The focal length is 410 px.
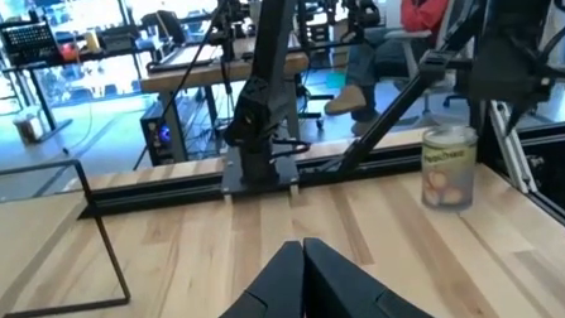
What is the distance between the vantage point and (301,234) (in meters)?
0.55

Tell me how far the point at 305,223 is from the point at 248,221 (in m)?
0.09

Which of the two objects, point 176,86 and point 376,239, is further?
point 176,86

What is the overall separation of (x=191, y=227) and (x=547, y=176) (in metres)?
0.58

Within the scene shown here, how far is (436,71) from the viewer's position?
51.6 centimetres

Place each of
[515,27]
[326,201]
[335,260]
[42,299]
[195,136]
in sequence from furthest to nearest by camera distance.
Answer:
[195,136]
[326,201]
[42,299]
[515,27]
[335,260]

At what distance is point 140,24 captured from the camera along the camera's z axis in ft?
11.80

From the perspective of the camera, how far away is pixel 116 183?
2.460 ft

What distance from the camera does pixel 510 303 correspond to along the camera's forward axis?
0.40 m

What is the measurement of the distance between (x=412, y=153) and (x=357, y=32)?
55.32 inches

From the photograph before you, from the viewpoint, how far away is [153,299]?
45.8 cm

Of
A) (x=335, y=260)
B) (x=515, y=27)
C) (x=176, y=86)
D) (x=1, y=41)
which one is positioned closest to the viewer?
(x=335, y=260)

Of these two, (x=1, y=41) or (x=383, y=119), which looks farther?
(x=1, y=41)

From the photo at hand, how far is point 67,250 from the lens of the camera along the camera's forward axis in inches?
22.70

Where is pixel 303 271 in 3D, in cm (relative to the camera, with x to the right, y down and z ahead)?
(0.4, 2.3, 8.3)

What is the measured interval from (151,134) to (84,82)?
1.87m

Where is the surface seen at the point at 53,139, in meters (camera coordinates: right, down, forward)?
(-2.071, -0.178, 3.602)

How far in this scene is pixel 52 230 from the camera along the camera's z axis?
0.33m

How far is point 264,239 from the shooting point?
54.8 centimetres

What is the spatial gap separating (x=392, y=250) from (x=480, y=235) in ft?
0.36

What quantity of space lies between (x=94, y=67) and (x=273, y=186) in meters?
3.74

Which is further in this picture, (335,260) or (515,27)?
(515,27)

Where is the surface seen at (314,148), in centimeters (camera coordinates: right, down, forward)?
(5.8, -1.9, 78.2)
